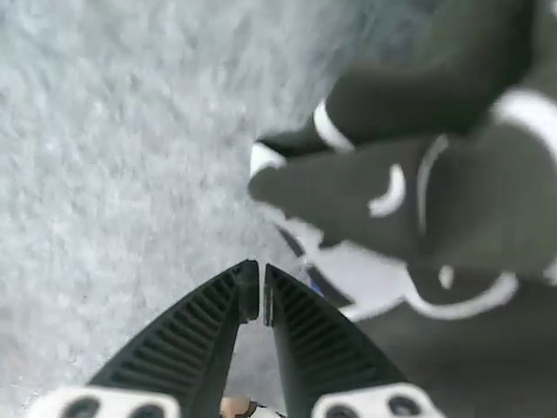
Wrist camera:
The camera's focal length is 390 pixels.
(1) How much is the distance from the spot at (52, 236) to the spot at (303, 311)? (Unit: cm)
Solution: Approx. 14.8 cm
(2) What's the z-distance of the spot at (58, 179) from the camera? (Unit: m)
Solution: Approx. 0.176 m
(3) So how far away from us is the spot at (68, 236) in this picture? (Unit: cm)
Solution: Approx. 19.3 cm
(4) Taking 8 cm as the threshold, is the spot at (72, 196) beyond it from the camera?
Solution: Yes
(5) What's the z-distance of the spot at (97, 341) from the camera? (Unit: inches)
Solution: Approx. 9.2 in
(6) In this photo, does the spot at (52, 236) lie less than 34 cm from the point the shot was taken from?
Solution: Yes
